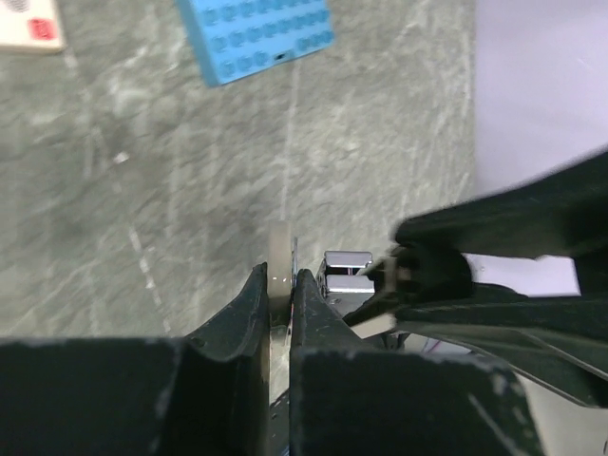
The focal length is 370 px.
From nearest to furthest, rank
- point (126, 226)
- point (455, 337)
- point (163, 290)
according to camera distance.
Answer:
point (455, 337), point (126, 226), point (163, 290)

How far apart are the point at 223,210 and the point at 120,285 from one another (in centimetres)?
9.0

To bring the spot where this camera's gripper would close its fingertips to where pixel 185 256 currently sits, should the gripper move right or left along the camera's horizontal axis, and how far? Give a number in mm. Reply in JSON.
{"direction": "left", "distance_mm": 78}

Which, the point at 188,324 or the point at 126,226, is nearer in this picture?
the point at 126,226

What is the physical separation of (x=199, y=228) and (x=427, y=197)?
0.37 m

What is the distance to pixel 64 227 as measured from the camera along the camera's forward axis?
207mm

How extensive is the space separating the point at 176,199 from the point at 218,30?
113 millimetres

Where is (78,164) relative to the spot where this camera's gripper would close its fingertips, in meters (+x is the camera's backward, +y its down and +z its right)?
(-0.058, -0.055, -0.120)

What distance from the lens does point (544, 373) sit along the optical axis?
12.2cm

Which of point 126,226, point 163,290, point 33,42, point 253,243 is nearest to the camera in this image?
point 33,42

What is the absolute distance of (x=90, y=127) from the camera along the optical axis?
209 mm

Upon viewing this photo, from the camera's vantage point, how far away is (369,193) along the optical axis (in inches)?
16.76

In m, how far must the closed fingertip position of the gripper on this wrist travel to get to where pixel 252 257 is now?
0.17

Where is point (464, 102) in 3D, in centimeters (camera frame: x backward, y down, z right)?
(-59.0, -20.5, 25.7)

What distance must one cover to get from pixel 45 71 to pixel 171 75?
0.07 m

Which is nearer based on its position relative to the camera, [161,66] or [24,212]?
[24,212]

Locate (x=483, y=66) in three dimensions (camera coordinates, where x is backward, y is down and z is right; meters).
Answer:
(-0.624, -0.277, 0.305)

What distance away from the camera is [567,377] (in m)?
0.12

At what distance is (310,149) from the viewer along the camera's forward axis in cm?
34.3

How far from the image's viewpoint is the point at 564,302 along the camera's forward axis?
3.81 inches

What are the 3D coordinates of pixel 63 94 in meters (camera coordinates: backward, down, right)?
(-0.198, -0.073, -0.129)

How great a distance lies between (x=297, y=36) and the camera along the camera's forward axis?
11.31 inches

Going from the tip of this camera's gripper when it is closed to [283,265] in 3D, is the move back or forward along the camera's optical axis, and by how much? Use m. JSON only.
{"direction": "back", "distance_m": 0.035}

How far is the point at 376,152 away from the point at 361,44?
11.5cm

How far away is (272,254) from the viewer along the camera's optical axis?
115 mm

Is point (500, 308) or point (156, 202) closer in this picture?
point (500, 308)

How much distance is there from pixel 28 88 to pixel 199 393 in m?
0.21
